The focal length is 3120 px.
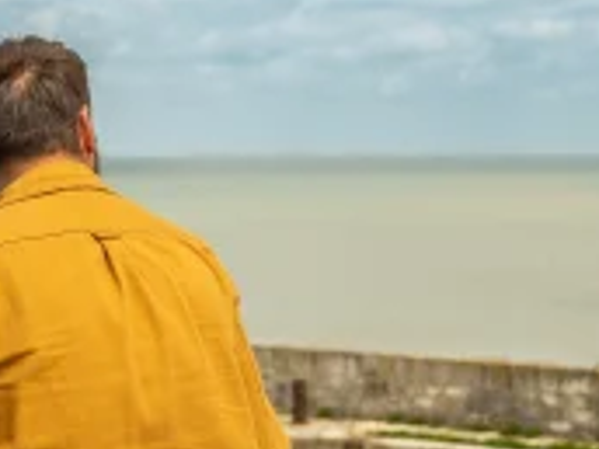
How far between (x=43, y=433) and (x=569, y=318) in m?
55.4

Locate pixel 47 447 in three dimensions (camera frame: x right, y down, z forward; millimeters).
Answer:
(-301, 266, 3714)

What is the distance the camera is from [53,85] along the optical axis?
151 inches

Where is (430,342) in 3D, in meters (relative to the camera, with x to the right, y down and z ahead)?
(2.22, 2.02, 53.15)

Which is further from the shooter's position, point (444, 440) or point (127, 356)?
point (444, 440)

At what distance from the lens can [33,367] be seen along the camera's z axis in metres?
3.70

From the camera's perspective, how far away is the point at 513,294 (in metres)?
70.1

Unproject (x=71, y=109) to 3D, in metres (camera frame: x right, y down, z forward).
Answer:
(-0.28, -0.14, 3.83)

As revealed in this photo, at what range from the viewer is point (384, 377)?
24020 mm

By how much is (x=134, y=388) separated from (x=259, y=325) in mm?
52508

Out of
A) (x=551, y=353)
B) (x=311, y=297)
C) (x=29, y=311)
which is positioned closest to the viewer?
(x=29, y=311)

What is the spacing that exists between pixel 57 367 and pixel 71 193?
231mm

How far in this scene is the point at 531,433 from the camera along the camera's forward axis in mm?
22734

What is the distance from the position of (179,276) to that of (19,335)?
22cm

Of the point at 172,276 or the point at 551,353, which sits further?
the point at 551,353

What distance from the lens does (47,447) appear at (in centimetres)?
371

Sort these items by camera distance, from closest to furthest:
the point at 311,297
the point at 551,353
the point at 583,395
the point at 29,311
the point at 29,311 < the point at 583,395 < the point at 551,353 < the point at 311,297

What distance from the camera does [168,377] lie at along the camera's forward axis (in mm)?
3747

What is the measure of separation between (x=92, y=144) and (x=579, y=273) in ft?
247

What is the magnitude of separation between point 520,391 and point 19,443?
19312 millimetres

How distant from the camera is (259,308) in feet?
211

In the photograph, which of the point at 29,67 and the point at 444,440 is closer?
the point at 29,67

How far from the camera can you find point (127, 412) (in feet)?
12.2
